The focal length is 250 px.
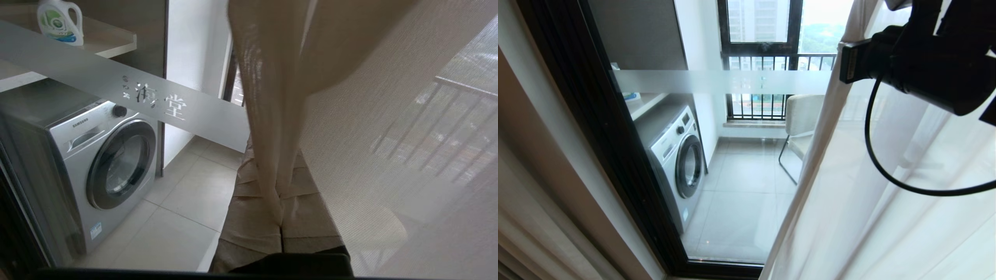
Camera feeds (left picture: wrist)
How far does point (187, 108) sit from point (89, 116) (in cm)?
80.4

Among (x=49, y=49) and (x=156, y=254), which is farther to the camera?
(x=156, y=254)

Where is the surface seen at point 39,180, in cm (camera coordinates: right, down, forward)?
(-72.2, 11.8, 84.3)

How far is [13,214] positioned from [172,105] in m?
0.701

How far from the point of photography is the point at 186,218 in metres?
1.597

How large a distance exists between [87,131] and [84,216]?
425 millimetres

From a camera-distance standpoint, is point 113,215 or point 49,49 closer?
point 49,49

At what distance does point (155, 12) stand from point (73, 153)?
0.722 metres

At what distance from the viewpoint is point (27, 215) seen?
29.09 inches

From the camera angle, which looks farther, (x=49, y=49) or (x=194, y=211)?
(x=194, y=211)

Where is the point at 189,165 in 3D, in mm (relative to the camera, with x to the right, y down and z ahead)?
(-478, 159, 1925)

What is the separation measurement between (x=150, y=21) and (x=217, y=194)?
1.145 m

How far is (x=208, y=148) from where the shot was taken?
2.100 m

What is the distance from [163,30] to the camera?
1195mm

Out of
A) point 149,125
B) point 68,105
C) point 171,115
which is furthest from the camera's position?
point 149,125

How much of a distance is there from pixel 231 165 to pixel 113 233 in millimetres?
916

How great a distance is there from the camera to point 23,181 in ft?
2.322

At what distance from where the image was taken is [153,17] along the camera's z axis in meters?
1.162

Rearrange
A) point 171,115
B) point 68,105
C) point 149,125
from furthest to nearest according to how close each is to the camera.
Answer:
point 149,125 > point 68,105 > point 171,115

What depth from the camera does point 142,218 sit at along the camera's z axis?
1529 mm

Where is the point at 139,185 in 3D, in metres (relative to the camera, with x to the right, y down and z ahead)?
(-0.666, 0.240, 1.483)

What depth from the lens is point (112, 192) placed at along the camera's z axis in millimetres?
1232

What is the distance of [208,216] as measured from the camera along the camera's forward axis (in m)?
1.642
